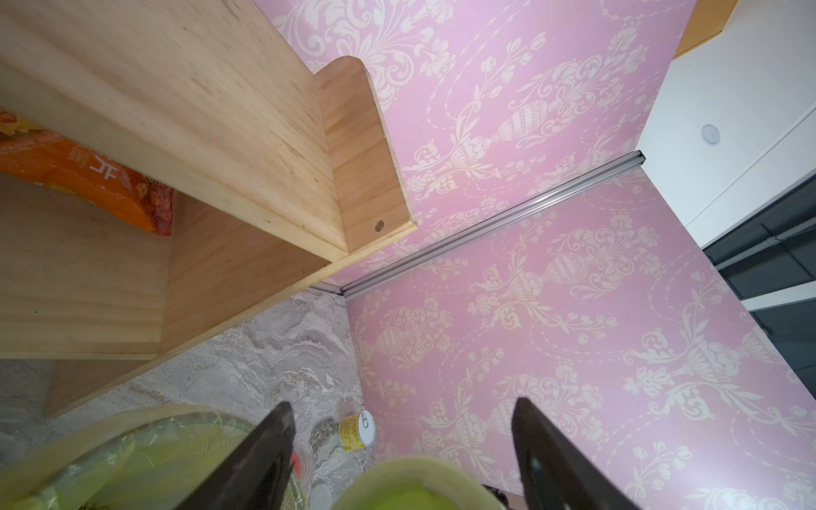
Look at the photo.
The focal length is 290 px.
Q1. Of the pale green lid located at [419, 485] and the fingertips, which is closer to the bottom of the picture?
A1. the pale green lid located at [419, 485]

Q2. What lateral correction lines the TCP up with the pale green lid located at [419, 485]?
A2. right by 0.5cm

